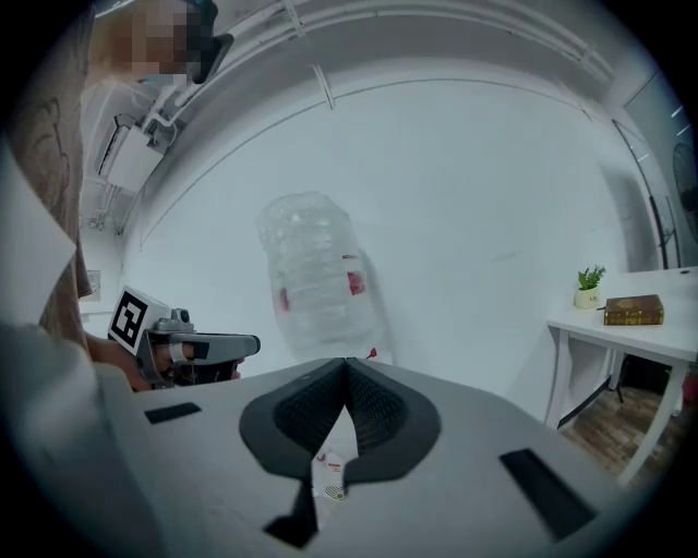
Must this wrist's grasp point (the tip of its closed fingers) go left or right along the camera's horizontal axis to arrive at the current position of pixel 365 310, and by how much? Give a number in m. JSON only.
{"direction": "right", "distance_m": 0.054}

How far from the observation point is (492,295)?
484 mm

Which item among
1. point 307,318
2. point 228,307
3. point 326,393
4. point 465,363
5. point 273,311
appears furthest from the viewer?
point 228,307

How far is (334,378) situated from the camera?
3.72 inches

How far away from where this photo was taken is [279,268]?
1.283 ft

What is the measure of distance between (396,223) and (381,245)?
10.1cm

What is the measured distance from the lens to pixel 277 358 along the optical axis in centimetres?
66.3

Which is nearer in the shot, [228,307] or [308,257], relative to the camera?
[308,257]

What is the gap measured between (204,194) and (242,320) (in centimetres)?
97.7

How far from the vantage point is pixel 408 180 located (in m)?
0.576

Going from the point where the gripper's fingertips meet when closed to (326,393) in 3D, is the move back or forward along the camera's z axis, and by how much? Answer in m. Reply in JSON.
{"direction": "back", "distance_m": 0.023}

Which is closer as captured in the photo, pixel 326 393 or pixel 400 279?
pixel 326 393

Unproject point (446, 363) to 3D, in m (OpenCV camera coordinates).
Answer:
(0.361, 0.315, 0.509)

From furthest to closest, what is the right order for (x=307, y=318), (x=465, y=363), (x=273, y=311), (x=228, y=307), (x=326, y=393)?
(x=228, y=307) > (x=273, y=311) > (x=465, y=363) > (x=307, y=318) > (x=326, y=393)

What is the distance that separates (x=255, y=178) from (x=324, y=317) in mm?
881

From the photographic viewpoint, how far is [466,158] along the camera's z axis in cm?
52.0

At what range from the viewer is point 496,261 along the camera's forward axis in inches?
19.12

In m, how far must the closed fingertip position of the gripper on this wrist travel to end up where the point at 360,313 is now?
0.302

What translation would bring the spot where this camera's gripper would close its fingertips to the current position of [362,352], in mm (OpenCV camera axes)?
(45, 143, 300)

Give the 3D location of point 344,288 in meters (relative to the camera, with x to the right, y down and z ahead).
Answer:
(-0.009, 0.025, 0.383)

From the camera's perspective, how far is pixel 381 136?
610mm

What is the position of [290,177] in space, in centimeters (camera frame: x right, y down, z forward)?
(-27.7, -48.8, 70.2)

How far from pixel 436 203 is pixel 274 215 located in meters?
0.562

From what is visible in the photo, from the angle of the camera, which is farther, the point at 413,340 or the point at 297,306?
the point at 413,340

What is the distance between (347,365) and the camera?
10.2 centimetres

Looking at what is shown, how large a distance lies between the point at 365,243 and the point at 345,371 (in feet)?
1.766

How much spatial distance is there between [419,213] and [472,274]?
11.67 inches
